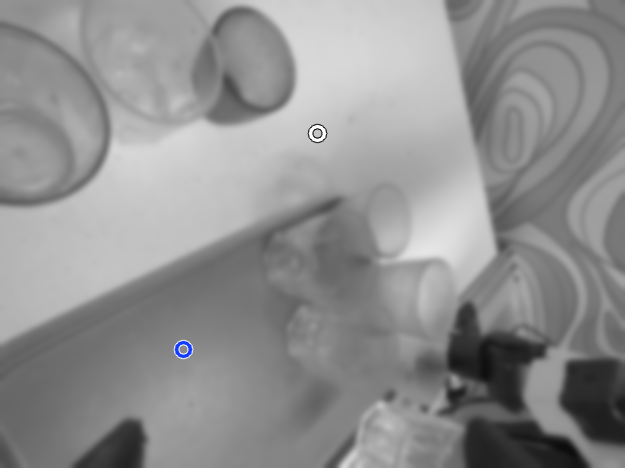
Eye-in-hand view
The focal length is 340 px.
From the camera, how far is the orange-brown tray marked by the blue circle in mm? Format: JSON {"estimate_mm": 294}
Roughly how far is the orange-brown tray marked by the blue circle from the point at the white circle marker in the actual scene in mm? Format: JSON {"estimate_mm": 266}
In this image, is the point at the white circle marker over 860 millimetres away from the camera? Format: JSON {"estimate": false}
